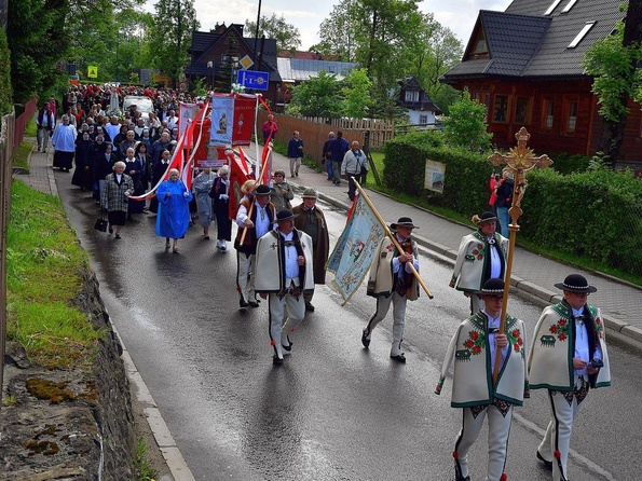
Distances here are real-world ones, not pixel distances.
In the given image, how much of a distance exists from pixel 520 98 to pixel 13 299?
33490 mm

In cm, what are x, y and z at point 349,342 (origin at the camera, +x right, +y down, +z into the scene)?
(39, 141, 1237)

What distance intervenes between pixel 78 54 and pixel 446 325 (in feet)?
107

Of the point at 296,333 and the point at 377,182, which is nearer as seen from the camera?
the point at 296,333

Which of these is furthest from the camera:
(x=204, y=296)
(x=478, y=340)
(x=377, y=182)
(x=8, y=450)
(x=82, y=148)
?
(x=377, y=182)

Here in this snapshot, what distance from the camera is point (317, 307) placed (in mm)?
14391

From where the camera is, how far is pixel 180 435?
28.9 ft

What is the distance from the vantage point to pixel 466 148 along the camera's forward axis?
2686 cm

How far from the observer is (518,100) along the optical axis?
39.2 metres

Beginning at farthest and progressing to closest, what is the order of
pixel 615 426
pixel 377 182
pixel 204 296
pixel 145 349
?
pixel 377 182
pixel 204 296
pixel 145 349
pixel 615 426

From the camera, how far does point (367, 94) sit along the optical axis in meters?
47.5

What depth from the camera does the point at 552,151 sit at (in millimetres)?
37280

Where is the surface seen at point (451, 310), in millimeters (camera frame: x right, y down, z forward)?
(2137, 1139, 14611)

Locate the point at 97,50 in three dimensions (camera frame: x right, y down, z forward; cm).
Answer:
(-1214, -1035, 4864)

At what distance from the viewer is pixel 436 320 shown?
13.8 metres

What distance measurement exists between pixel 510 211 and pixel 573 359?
5.17ft

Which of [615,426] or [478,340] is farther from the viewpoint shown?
[615,426]

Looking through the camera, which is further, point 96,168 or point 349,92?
point 349,92

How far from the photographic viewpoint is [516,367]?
7501mm

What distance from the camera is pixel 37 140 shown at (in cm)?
3454

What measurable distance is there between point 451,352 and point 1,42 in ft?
51.9

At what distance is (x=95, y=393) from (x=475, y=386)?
3090mm

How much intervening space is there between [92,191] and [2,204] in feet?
61.5
